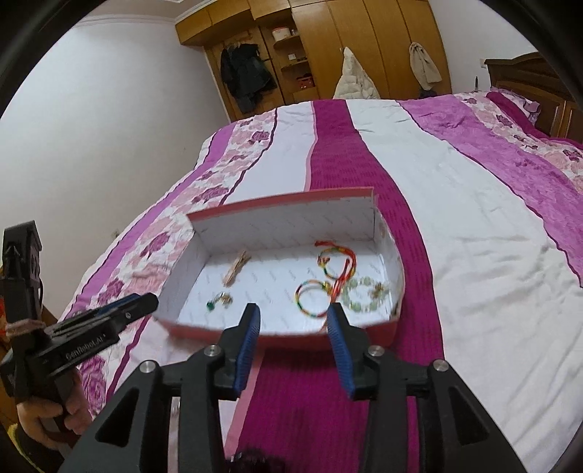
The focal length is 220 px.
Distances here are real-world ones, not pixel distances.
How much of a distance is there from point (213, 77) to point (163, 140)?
153.0cm

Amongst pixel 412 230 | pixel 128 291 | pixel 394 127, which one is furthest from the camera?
pixel 394 127

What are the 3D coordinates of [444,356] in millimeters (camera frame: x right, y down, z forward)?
(138, 94, 151)

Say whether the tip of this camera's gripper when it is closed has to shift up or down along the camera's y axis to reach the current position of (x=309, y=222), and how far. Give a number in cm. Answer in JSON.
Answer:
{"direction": "up", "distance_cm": 7.7}

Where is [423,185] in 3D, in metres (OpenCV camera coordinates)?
(0.252, -0.129, 0.361)

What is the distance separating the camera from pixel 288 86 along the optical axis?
2299mm

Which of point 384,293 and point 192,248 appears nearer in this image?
point 384,293

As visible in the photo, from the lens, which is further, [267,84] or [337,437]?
[267,84]

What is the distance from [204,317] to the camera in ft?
0.866

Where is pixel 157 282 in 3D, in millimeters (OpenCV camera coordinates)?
(-245, 55, 353)

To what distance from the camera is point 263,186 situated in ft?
1.739

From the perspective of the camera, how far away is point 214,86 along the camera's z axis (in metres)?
2.365

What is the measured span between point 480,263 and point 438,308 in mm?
92

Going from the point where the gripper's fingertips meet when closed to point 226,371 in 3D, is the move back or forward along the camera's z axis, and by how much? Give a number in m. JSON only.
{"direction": "back", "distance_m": 0.060}

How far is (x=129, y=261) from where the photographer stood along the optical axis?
441 mm

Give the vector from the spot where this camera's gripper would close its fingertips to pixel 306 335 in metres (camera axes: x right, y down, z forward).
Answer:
(0.011, 0.029, 0.041)

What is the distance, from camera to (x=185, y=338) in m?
0.242

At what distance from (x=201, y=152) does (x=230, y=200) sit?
82.0 cm

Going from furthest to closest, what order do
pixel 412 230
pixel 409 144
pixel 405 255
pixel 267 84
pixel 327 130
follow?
pixel 267 84 → pixel 327 130 → pixel 409 144 → pixel 412 230 → pixel 405 255

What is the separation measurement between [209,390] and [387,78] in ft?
8.883

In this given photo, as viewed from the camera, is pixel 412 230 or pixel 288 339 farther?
pixel 412 230

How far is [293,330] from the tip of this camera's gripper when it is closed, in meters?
0.105

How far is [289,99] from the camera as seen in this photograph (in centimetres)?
242.7

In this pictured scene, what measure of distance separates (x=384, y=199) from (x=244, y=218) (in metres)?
0.237

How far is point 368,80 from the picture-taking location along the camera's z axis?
5.635 feet

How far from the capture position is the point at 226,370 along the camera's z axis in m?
0.069

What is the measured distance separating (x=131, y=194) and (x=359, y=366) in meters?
1.989
